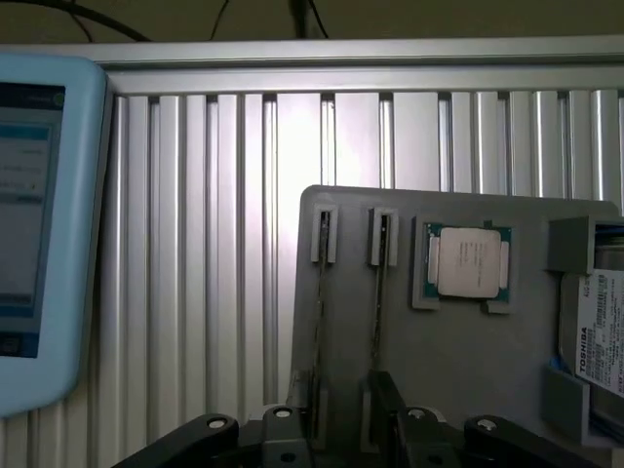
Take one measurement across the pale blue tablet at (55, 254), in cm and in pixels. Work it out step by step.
Physical size ≈ 20.7 cm
Edges: (55, 57), (55, 399)
Size in the image = 399 - 57 = 342 px
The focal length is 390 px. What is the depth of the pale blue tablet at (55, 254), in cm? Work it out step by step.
Depth = focal length * physical size / size in the image = 390 * 20.7 / 342 = 23.6 cm
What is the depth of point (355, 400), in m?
0.245
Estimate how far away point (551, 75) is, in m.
0.260
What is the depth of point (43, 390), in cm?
22.1
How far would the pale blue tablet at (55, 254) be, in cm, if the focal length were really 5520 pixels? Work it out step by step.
Depth = focal length * physical size / size in the image = 5520 * 20.7 / 342 = 334.1 cm
